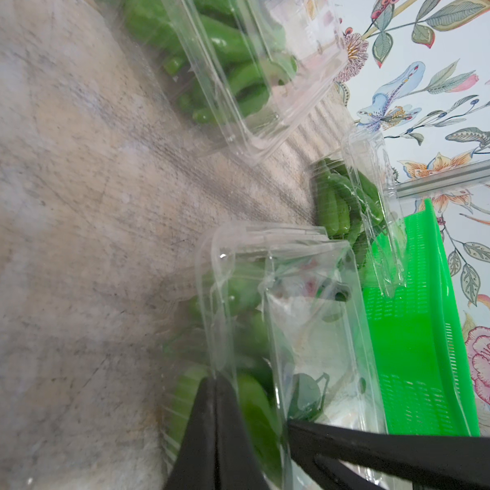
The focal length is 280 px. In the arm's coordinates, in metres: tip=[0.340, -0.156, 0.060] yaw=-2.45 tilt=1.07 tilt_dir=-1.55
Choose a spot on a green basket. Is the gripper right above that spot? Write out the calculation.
Green basket: pixel (412, 320)
Going straight down, the gripper lands at: (133, 377)
Error right in the picture ≈ 0.298 m
Error up in the picture ≈ 0.026 m
Picture right, in the arm's axes = (cos(yaw), sin(yaw)) = (cos(-2.45), sin(-2.45)) = (-0.770, -0.638)
Picture up, in the arm's axes = (-sin(yaw), cos(yaw)) = (0.638, -0.770)
Move = error right * picture right + error up * picture up = 0.298 * (-0.770, -0.638) + 0.026 * (0.638, -0.770) = (-0.213, -0.210) m
New position = tip + move = (0.340, -0.156) + (-0.213, -0.210) = (0.127, -0.366) m
Length of the move = sqrt((-0.213)^2 + (-0.210)^2) = 0.299 m
Lined up (within 0.02 m)? 0.299 >= 0.02, so no
